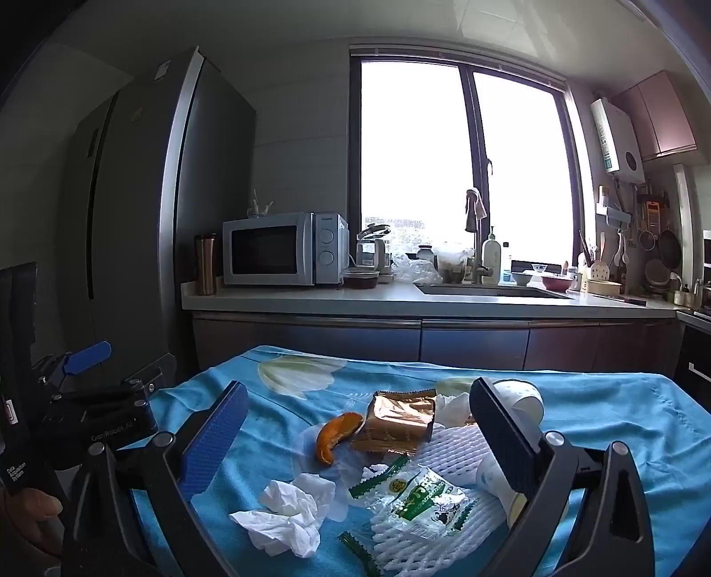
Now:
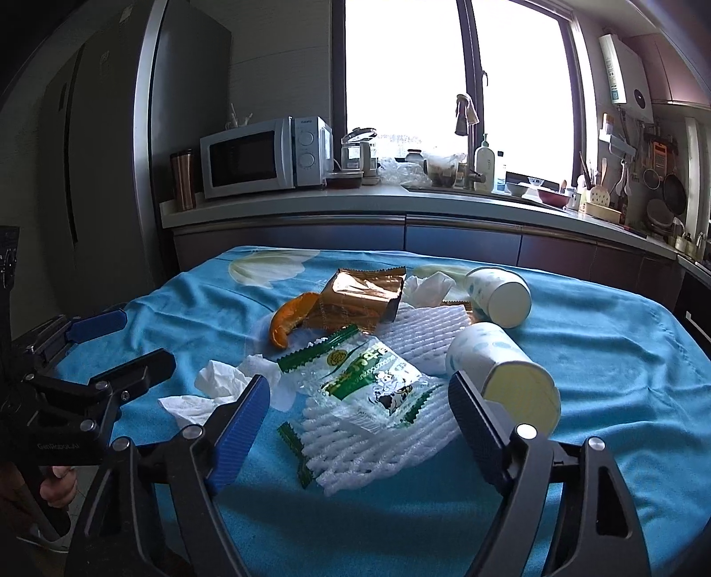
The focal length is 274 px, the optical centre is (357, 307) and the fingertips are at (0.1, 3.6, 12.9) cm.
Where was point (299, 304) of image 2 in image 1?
[341, 424]
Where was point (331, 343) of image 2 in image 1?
[389, 472]
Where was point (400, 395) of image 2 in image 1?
[452, 512]
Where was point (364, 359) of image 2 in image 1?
[422, 487]
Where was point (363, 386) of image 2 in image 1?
[425, 510]
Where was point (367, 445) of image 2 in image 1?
[428, 549]
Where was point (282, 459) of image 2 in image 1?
[347, 561]
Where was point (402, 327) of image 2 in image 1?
[437, 447]
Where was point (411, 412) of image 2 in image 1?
[458, 522]
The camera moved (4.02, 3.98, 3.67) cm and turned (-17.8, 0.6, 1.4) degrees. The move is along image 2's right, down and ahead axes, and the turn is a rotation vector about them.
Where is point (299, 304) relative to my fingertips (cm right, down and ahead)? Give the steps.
In image 1: (341, 424)
Lens distortion: small
With the camera's turn undone = (341, 424) rotated by (17.8, -0.6, -1.4) degrees = (341, 333)
Parallax in x = 341 - 299 = 42 px
Pixels from centre = 341 - 357 = -16 px
Depth = (focal length · move right - pixels from centre · move ahead) / parallax = (274 · 4.02 - (-16) · 3.67) / 42 = (1101.48 - (-58.72)) / 42 = 1160.2 / 42 = 27.6 cm
Right of the camera ≈ -6.0 cm
Down from the camera ≈ -0.4 cm
From the fingertips = (right, down, depth) - fingertips = (-6.0, -0.4, 27.6) - (0.1, 3.6, 12.9) = (-6.1, -4.0, 14.7) cm
Between the fingers? no
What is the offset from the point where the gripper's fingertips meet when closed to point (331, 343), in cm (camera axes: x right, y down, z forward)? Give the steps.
In image 1: (389, 472)
Lens distortion: too large to triangulate
Depth ≈ 16.1 cm
Right of the camera = (x - centre x) · depth / focal length = (331 - 357) · 16.1 / 274 = -1.5 cm
Down from the camera = (y - centre y) · depth / focal length = (343 - 307) · 16.1 / 274 = 2.1 cm
From the fingertips = (right, down, depth) - fingertips = (-1.5, 2.1, 16.1) - (0.1, 3.6, 12.9) = (-1.6, -1.5, 3.2) cm
Between the fingers? no
